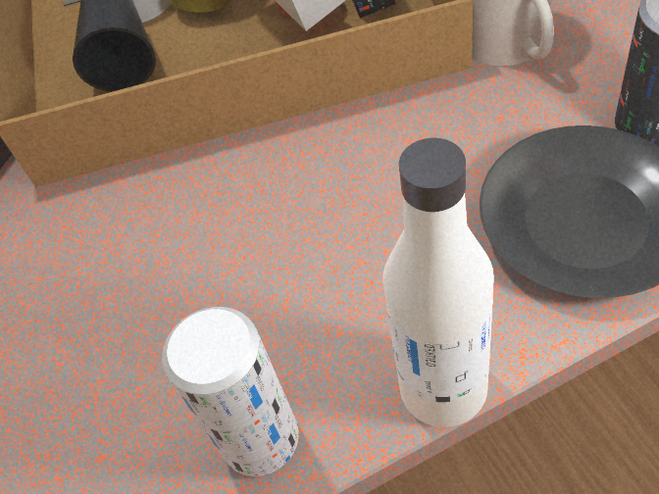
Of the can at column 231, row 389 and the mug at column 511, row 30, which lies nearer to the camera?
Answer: the can
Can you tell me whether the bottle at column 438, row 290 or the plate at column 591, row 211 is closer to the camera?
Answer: the bottle
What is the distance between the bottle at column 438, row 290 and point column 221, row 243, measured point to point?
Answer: 279 millimetres
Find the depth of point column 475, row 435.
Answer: 1147 millimetres
